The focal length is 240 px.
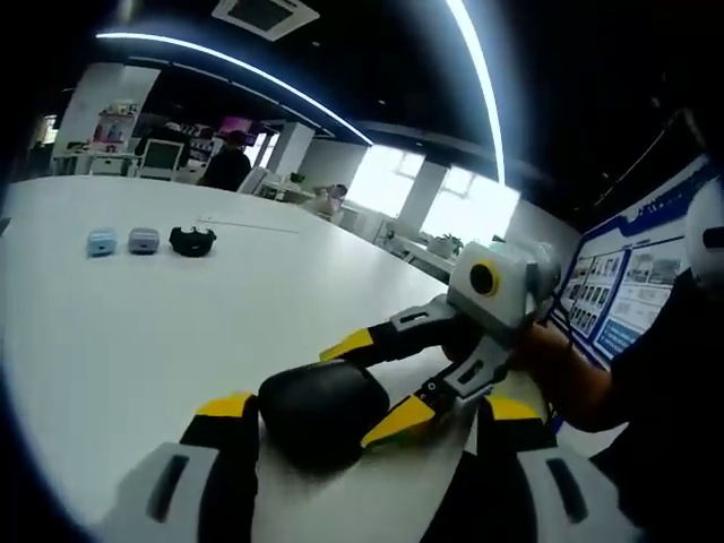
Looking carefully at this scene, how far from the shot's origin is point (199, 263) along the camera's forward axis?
0.259 m

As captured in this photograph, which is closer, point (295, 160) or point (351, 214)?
point (351, 214)

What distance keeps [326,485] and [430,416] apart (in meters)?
0.076

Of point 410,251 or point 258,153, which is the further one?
point 258,153

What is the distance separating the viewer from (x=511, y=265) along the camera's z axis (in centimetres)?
14.3

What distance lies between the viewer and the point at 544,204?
3.592 m

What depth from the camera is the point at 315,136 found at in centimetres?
595.6

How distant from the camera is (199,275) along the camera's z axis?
23.4 cm

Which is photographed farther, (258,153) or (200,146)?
(258,153)

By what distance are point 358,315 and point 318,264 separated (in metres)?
0.178

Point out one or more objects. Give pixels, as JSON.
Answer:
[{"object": "pale blue case", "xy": [102, 241]}, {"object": "grey case", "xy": [145, 241]}]

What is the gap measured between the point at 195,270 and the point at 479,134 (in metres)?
4.209

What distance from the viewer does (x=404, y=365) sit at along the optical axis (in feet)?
0.836

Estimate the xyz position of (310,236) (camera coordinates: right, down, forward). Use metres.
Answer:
(-0.162, -0.139, 0.656)

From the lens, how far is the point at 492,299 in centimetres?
15.6

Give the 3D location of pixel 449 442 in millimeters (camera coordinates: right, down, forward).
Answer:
(70, 134, 163)

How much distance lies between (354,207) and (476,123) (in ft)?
11.425

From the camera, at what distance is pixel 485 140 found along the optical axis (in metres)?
3.096
